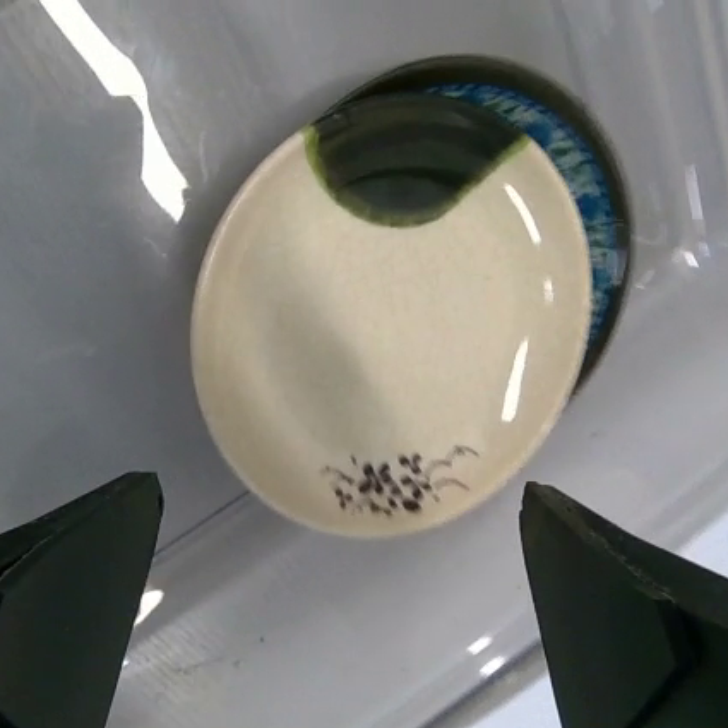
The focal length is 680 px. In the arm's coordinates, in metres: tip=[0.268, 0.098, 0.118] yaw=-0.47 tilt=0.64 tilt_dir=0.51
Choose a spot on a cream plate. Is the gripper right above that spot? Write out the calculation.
Cream plate: at (391, 312)
Spot straight below the gripper: (245, 380)
Error right in the picture ≈ 0.054 m
Error up in the picture ≈ 0.020 m
Picture right, in the arm's axes = (cos(yaw), sin(yaw)) = (cos(-0.47), sin(-0.47)) = (0.892, -0.453)
Picture up, in the arm's axes = (-sin(yaw), cos(yaw)) = (0.453, 0.892)
Move = error right × picture right + error up × picture up = 0.054 × (0.892, -0.453) + 0.020 × (0.453, 0.892) = (0.057, -0.007) m
Goal = tip + move = (0.268, 0.098) + (0.057, -0.007) = (0.325, 0.091) m
Length of the move = √(0.057² + (-0.007)²) = 0.057 m
Lined up (within 0.02 m)? 0.057 ≥ 0.02, so no
